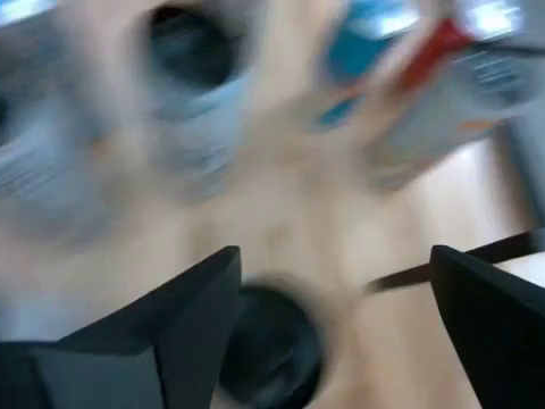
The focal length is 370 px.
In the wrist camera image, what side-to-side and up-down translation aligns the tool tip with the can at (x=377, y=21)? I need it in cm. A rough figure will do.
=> right by 4 centimeters, up by 8 centimeters
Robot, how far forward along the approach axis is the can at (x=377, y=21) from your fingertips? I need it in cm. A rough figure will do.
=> 18 centimeters
